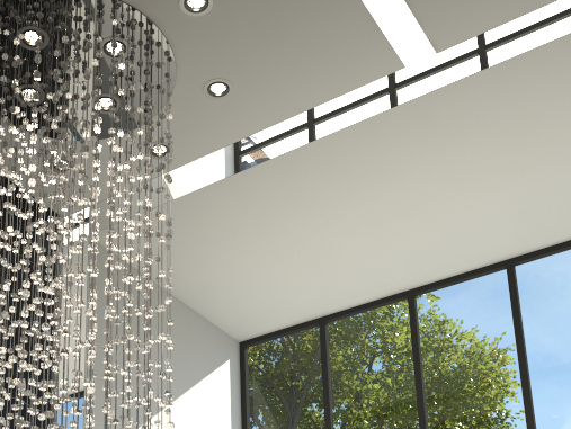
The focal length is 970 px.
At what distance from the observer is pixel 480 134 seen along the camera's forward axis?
7185 millimetres

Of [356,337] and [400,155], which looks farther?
[356,337]

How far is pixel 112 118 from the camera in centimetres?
568

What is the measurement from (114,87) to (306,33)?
50.6 inches

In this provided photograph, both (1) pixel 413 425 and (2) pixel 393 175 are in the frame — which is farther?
(1) pixel 413 425

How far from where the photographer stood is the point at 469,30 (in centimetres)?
638

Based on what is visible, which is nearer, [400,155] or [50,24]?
[50,24]

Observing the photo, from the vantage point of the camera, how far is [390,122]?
7.01 metres

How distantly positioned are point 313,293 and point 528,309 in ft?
5.97

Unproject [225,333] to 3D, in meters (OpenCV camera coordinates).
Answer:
(-0.56, 1.11, 9.39)

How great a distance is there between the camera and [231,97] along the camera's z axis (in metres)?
6.69

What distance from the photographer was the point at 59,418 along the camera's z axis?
22.2ft

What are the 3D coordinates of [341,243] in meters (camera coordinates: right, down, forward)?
(0.45, 0.25, 8.21)

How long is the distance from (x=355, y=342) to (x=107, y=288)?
4.36 meters

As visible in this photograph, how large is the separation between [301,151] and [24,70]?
1981mm

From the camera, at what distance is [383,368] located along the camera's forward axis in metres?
8.67

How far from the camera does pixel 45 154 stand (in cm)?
644

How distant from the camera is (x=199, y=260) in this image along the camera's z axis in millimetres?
8289

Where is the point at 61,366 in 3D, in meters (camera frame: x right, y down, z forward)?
(-1.63, 1.06, 6.98)

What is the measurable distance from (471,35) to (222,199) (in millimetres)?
2152

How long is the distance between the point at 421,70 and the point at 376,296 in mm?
2828

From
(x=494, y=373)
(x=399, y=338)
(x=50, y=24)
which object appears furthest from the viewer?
(x=399, y=338)

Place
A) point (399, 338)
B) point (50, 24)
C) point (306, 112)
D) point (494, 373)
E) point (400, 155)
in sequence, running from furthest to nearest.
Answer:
point (399, 338)
point (494, 373)
point (400, 155)
point (306, 112)
point (50, 24)
